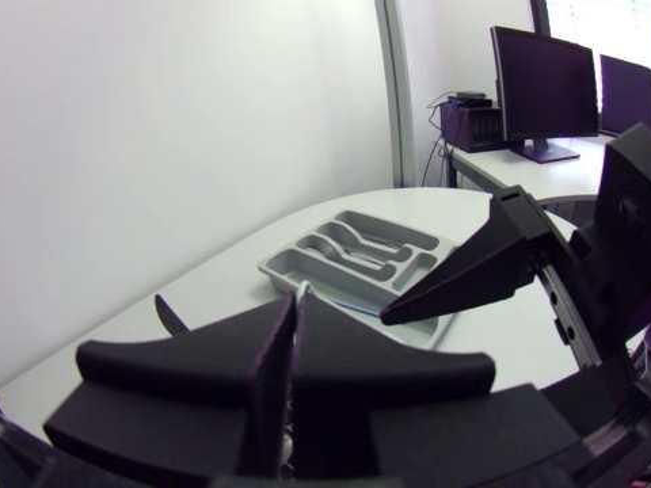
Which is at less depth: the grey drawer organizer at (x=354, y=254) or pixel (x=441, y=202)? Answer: the grey drawer organizer at (x=354, y=254)
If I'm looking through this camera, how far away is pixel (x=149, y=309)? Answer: 58.3 centimetres
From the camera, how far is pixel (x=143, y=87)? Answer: 50.5 centimetres
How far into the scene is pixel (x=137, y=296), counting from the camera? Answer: 62.6 centimetres
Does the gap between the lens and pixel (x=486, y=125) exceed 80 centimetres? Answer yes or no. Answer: yes
